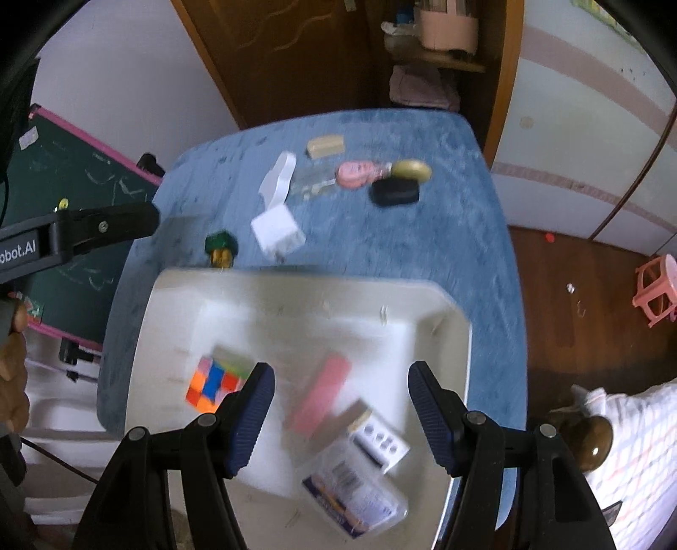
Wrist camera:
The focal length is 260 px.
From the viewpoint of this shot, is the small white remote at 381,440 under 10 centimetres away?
no
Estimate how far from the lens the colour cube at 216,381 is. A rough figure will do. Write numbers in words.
twenty-two centimetres
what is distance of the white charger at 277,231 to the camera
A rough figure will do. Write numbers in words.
thirty centimetres
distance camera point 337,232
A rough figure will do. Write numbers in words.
thirty-two centimetres
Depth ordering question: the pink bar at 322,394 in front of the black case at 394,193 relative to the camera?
yes
